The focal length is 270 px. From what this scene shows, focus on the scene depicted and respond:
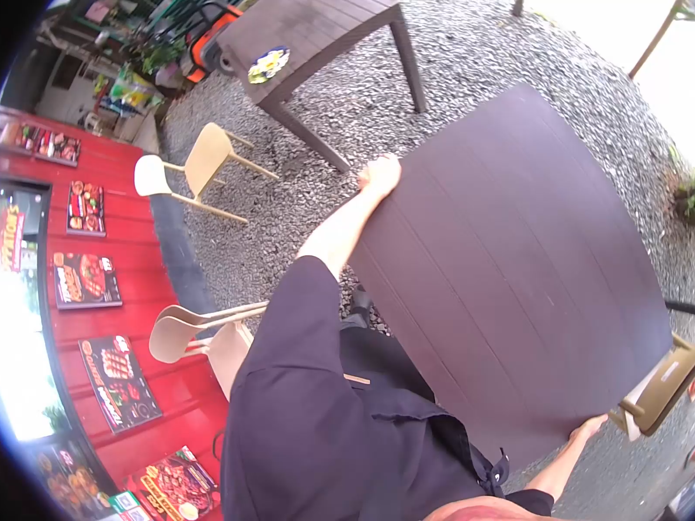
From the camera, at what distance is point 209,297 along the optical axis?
5.668 feet

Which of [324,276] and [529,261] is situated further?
[529,261]

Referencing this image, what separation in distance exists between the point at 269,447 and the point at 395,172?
51.7 centimetres

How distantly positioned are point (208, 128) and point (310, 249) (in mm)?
1399

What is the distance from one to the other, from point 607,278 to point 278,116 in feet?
3.543

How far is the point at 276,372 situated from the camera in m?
0.164

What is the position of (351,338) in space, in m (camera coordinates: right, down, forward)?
(0.010, 0.222, 0.735)

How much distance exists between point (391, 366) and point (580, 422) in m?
0.560

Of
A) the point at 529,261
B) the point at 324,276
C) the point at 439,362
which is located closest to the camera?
the point at 324,276

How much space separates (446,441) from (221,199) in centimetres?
200.8

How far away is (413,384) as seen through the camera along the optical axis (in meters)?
0.668

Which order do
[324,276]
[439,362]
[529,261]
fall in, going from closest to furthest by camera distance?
[324,276]
[529,261]
[439,362]

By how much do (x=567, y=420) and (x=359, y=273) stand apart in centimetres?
62.9

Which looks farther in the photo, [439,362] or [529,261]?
[439,362]

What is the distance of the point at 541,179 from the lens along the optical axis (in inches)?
16.37

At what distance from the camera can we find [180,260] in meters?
1.736

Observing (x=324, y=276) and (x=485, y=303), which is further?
(x=485, y=303)

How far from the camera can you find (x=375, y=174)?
0.512m

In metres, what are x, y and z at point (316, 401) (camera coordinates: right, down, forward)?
(-0.023, 0.094, 0.160)

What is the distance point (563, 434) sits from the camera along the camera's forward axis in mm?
378

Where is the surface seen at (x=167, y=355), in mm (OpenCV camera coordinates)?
(-828, 429, 954)

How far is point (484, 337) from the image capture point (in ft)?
1.542

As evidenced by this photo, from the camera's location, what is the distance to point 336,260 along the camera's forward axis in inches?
14.57
